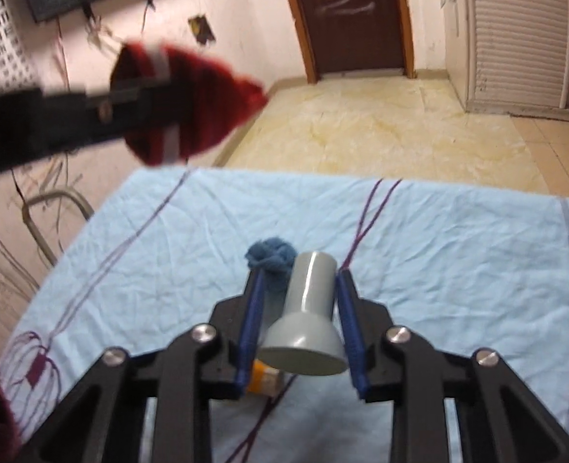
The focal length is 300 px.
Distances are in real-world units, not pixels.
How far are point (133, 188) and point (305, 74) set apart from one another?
236.0 cm

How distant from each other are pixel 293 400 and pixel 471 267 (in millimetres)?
134

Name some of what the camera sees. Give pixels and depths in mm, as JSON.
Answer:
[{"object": "orange spool", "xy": [262, 380], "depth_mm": 144}, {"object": "grey cone", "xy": [304, 309], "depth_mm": 108}, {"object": "blue yarn ball", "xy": [271, 258], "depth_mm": 176}]

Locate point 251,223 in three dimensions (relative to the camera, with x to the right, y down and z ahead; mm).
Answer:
(-27, -7, 243)

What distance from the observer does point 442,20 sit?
5.113 ft

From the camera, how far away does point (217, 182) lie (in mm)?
294

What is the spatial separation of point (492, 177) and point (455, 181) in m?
0.205

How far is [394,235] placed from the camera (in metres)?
0.198

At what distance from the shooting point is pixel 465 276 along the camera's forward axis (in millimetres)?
162

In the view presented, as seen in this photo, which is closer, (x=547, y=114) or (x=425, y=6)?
(x=547, y=114)

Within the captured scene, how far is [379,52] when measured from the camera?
1.979 m

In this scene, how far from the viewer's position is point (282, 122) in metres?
1.957

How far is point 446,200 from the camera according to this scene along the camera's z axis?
0.660 ft

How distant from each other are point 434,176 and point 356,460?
1371 mm

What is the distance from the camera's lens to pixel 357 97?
1.964 meters

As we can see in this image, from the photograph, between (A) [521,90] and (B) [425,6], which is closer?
(A) [521,90]

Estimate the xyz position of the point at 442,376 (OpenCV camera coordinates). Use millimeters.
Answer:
(43, 41, 68)

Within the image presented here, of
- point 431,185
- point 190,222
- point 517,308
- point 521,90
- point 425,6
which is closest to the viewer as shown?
point 517,308
